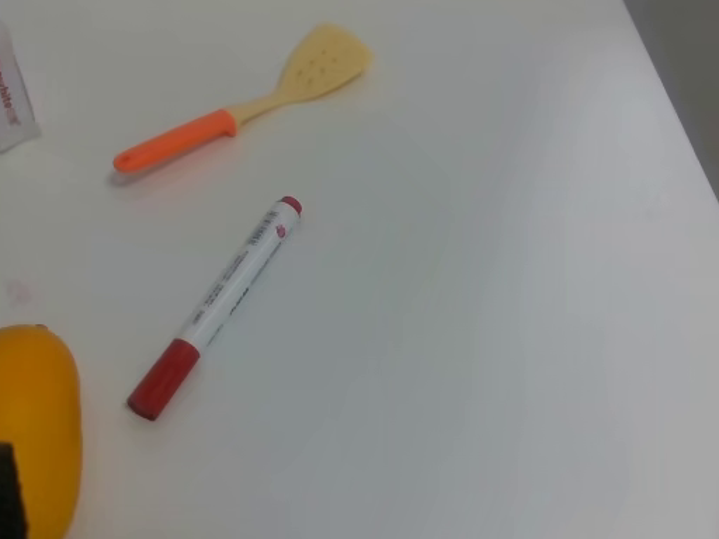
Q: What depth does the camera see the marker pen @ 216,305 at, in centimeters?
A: 41.8 cm
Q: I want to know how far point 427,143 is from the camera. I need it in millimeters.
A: 520 mm
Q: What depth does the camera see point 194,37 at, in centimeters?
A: 57.8 cm
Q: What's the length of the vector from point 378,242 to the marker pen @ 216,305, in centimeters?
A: 9.9 cm
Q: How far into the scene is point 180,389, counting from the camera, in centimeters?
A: 40.0 cm
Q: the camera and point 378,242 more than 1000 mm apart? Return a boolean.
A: false
